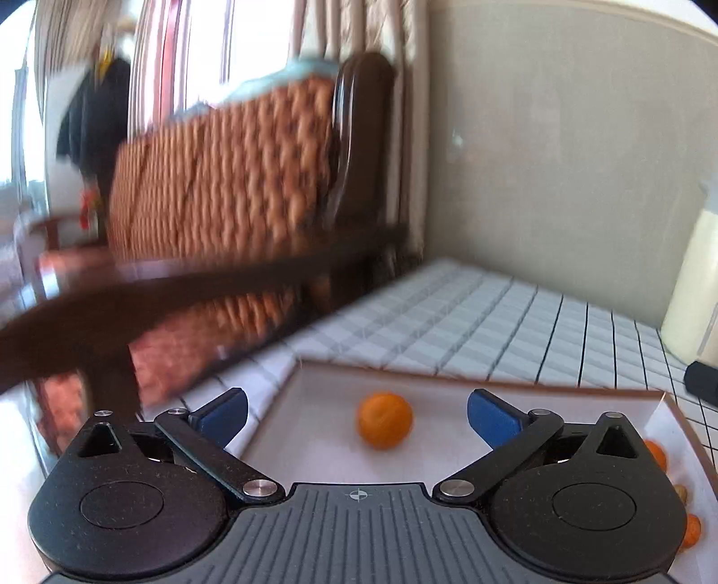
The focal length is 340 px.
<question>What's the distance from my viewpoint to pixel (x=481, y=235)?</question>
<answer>60.1cm</answer>
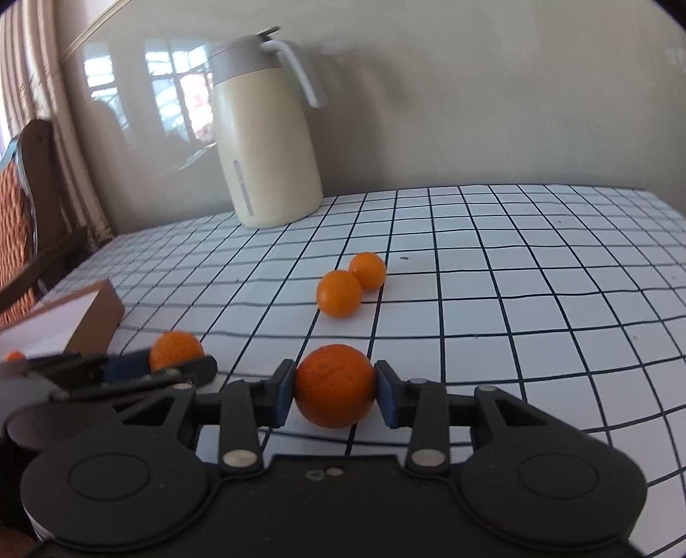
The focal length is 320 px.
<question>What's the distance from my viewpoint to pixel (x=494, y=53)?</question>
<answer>33.6cm</answer>
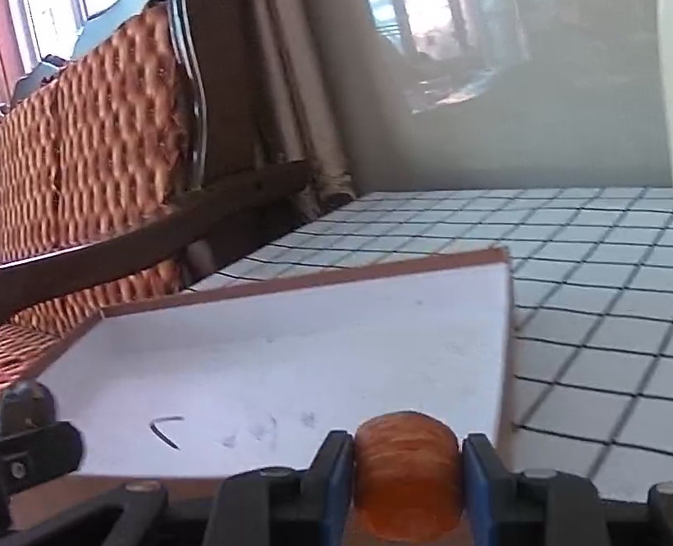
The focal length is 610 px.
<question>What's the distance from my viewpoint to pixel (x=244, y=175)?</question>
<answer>79.8cm</answer>
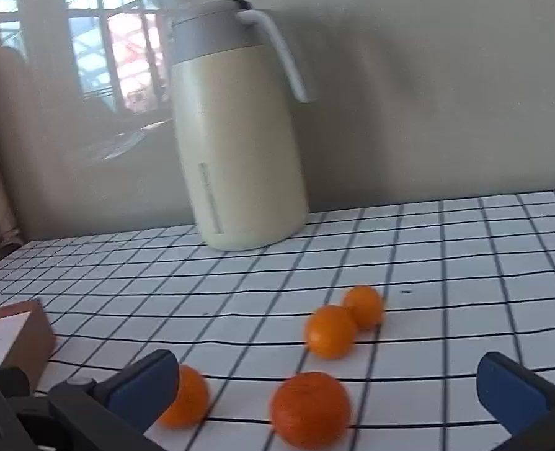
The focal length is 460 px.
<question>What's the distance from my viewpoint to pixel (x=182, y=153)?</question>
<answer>51.4cm</answer>
